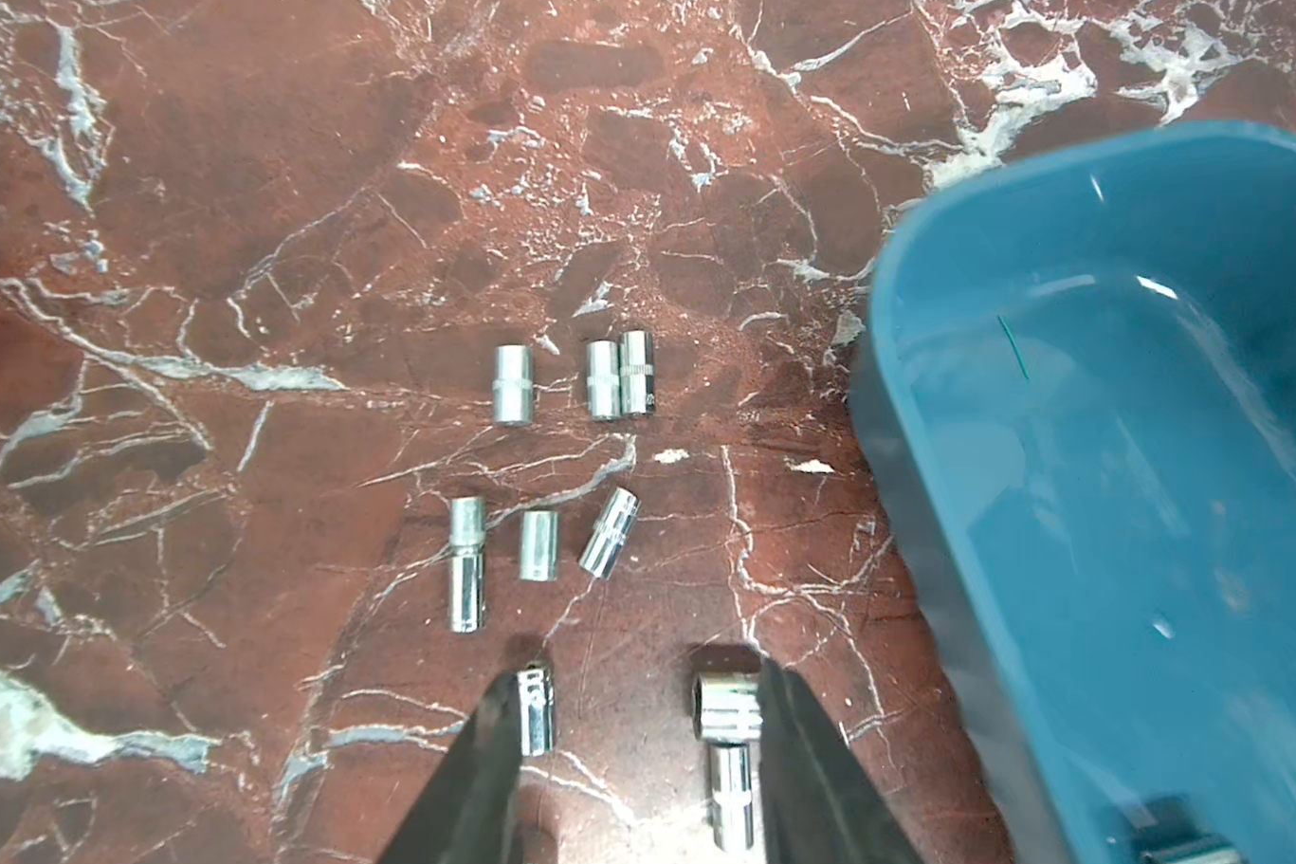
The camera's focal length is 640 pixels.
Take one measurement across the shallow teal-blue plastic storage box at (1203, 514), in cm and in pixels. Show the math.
True span ≈ 19.7 cm
Edges: (1203, 123), (1203, 821)
Span in the image = 821 - 123 = 698 px
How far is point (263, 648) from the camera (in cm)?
19.1
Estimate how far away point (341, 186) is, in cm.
22.6
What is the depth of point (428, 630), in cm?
19.7
